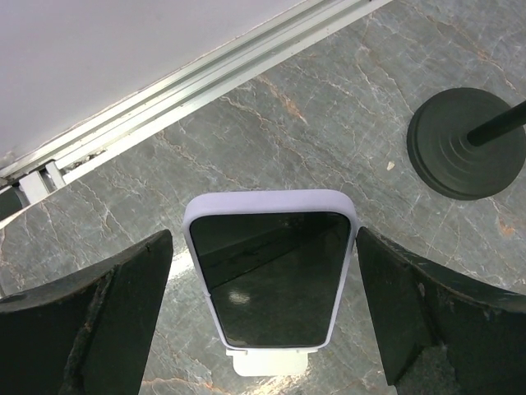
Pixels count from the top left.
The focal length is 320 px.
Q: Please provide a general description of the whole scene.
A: The view looks down on a grey, marble-patterned surface with a pale-rimmed object with a glossy dark face in the centre, between two dark gripper jaws. A round black base with a pole is at the right. A pale panel with a metallic rail crosses the upper left.
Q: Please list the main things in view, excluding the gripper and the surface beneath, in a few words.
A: Pale-rimmed object with dark face, black base with pole, pale panel with metallic rail
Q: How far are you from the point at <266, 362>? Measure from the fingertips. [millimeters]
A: 181
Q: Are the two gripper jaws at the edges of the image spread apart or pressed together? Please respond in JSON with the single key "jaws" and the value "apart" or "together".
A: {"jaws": "apart"}
